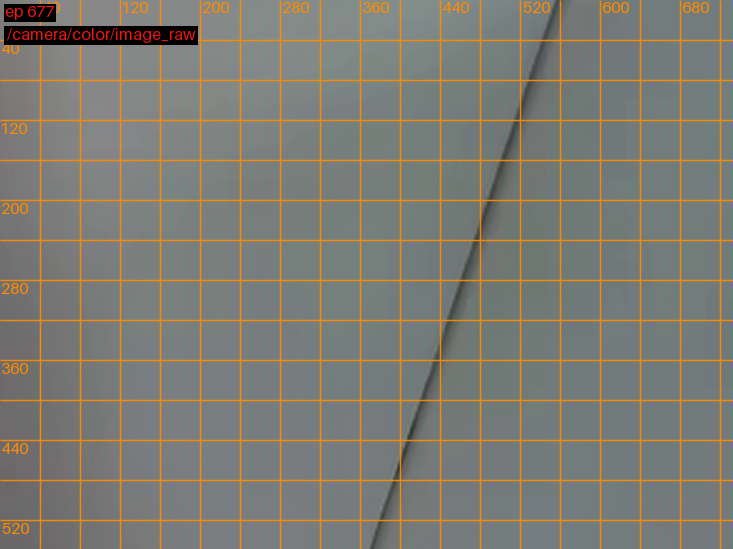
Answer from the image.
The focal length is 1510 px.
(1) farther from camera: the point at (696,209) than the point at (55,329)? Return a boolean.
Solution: true
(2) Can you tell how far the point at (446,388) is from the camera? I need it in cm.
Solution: about 111.7cm
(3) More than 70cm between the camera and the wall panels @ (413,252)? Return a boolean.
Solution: true
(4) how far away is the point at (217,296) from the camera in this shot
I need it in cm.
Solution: about 105.5cm
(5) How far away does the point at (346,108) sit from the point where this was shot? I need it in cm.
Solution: about 109.4cm
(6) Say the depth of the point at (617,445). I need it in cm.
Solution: about 116.7cm
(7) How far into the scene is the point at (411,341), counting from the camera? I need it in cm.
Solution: about 110.8cm
